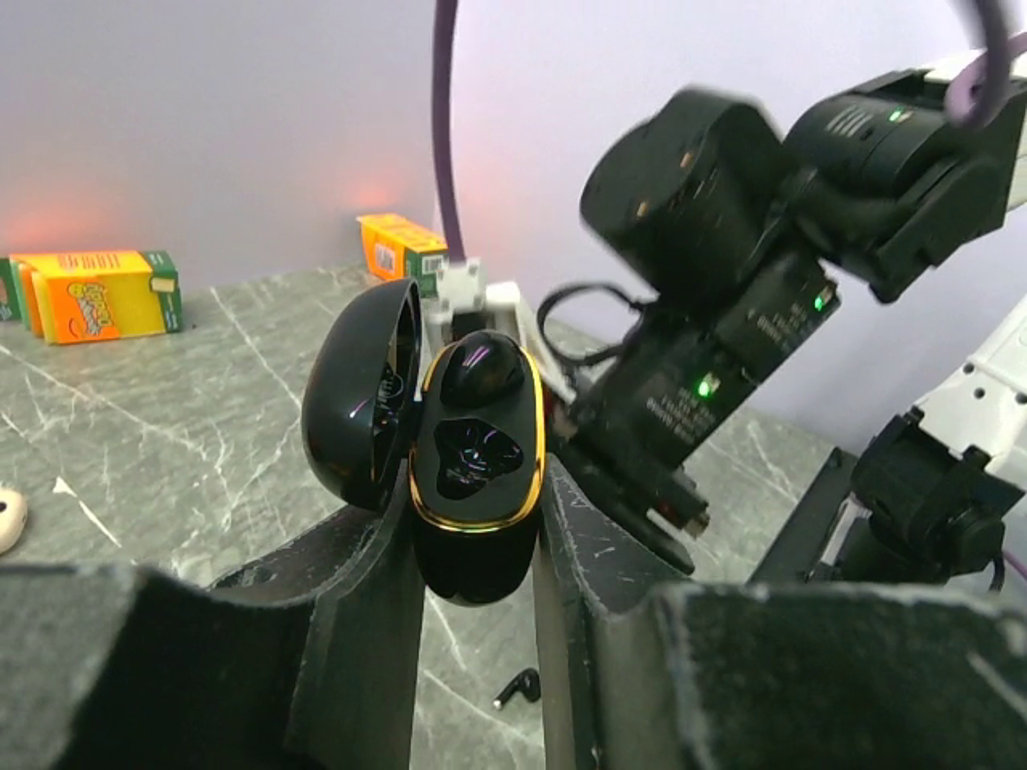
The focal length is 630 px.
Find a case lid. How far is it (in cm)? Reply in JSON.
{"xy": [358, 400], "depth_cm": 9.3}
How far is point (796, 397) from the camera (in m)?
0.754
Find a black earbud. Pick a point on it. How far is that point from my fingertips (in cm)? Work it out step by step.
Where the fingertips would meet: at (486, 463), depth ≈ 14.9 cm
Black earbud: at (487, 361), depth ≈ 12.0 cm
Forward = object depth - fingertip depth = 12.0 - 14.9 = -2.9 cm
Right of the fingertips ≈ 0.1 cm
Down from the fingertips ≈ -2.3 cm
Distance = √(forward² + right² + down²) = √((-2.9)² + 0.1² + (-2.3)²) = 3.7 cm
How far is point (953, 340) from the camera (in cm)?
63.2
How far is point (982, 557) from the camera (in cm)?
39.9
